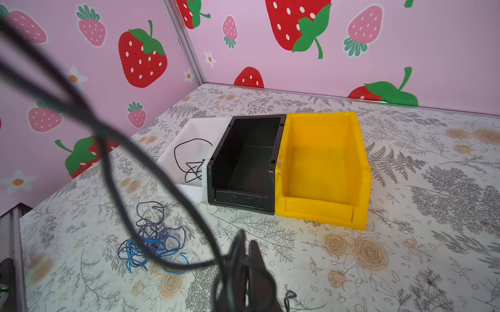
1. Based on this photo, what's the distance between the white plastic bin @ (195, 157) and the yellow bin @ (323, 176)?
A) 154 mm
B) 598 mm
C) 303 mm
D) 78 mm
C) 303 mm
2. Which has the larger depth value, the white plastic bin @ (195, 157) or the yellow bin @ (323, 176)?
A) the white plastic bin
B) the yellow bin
A) the white plastic bin
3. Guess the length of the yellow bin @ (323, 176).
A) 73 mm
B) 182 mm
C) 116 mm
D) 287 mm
B) 182 mm
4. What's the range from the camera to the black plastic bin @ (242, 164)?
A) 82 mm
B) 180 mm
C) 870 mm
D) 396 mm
D) 396 mm
